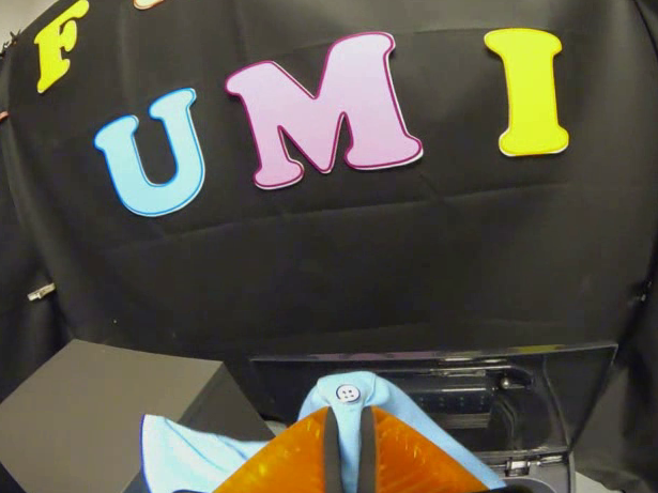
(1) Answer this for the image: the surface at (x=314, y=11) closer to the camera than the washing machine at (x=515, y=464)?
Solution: No
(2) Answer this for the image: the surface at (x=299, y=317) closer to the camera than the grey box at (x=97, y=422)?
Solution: No
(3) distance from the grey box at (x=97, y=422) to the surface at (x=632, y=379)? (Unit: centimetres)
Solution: 124 centimetres
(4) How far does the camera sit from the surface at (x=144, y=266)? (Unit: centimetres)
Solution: 88 centimetres
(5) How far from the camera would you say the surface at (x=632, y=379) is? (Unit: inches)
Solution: 25 inches
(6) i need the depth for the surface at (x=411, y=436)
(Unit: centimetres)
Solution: 11 centimetres
